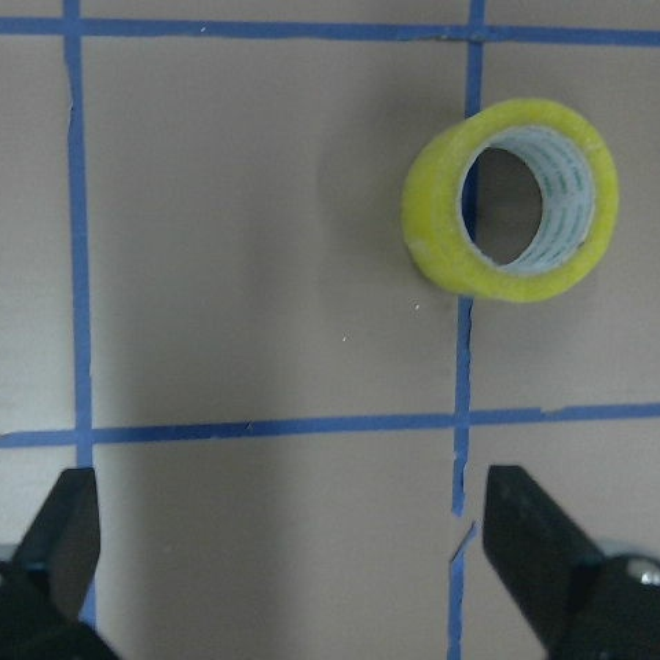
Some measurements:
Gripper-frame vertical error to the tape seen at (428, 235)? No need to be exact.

5 cm up

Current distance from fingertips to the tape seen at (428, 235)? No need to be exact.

~24 cm

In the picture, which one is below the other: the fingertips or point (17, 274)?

the fingertips

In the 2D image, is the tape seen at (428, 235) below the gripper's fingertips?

no

